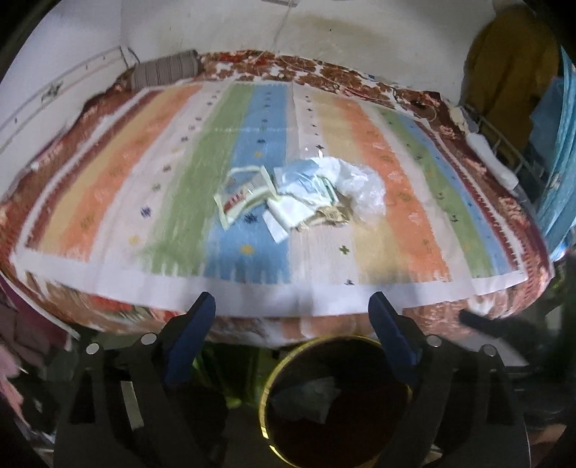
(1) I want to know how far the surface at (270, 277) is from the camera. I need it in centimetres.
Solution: The camera sees the surface at (270, 277) at a depth of 29.5 cm.
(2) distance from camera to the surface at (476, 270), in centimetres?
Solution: Measured from the camera, the surface at (476, 270) is 36.1 cm away.
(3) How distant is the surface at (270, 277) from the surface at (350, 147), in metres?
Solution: The vector from the surface at (350, 147) to the surface at (270, 277) has a length of 0.412 m.
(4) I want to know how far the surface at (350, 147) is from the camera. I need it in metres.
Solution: Seen from the camera, the surface at (350, 147) lies at a depth of 0.527 m.
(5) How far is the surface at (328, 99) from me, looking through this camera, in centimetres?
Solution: The surface at (328, 99) is at a depth of 72.7 cm.
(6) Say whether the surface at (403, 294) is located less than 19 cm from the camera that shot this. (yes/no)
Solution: no
